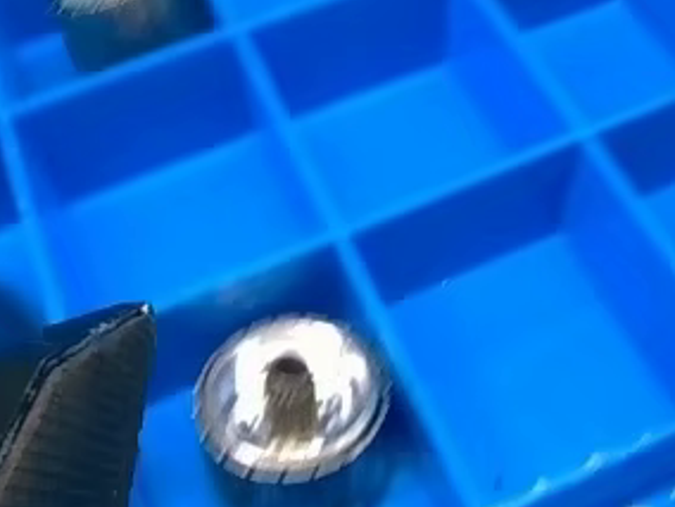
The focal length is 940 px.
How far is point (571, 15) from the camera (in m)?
0.24
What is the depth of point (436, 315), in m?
0.20
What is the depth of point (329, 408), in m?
0.16
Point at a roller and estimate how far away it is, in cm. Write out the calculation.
Pixel: (293, 398)
Opposite edges: (196, 426), (381, 426)
Size in the image = 381 − 196 = 185 px
True size ≈ 3.1 cm
Depth = focal length × true size / size in the image = 940 × 3.1 / 185 = 15.8 cm
